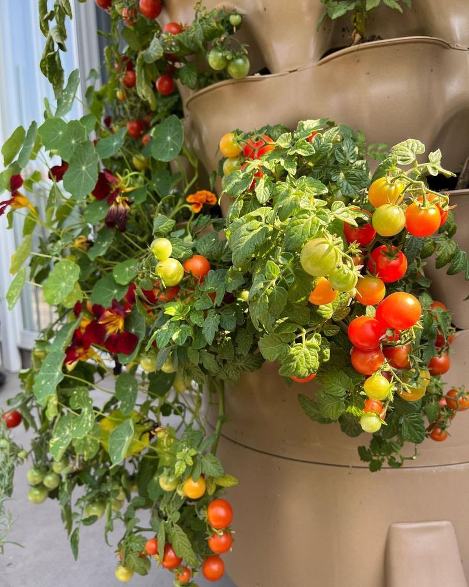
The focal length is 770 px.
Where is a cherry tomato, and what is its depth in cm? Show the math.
Position in the image: (399, 311)
Opposite edges: (376, 314), (421, 307)
Size in pixels = √((421 − 376)² + (314 − 307)²) = 46 px
True size ≈ 3.0 cm
Distance from the camera = focal length × true size ÷ size in pixels = 770 × 3.0 ÷ 46 = 50.2 cm
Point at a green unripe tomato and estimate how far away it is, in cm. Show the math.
Position in the image: (318, 257)
Opposite edges: (309, 240), (328, 275)
Size in pixels = √((328 − 309)² + (275 − 240)²) = 40 px
True size ≈ 2.4 cm
Distance from the camera = focal length × true size ÷ size in pixels = 770 × 2.4 ÷ 40 = 46.2 cm
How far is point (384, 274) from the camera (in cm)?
54.0
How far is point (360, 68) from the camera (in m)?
0.647
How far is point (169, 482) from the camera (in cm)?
69.6
